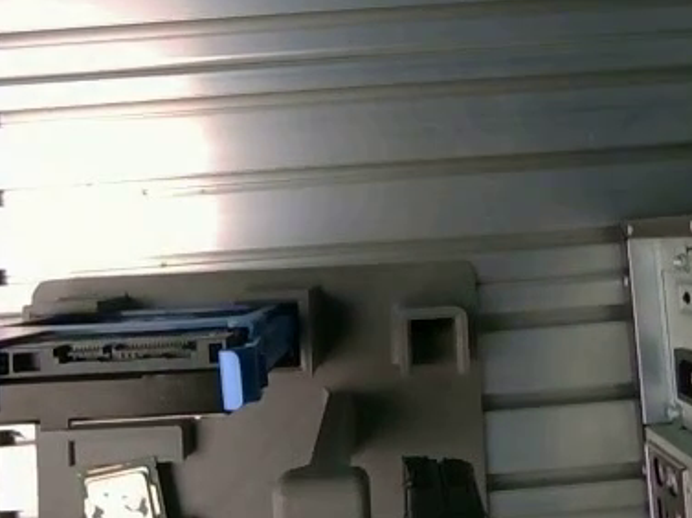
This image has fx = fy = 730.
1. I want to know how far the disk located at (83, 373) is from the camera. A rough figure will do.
~0.22 metres
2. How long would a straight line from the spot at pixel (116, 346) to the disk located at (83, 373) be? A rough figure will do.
~0.01 metres
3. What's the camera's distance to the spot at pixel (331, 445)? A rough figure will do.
~0.27 metres
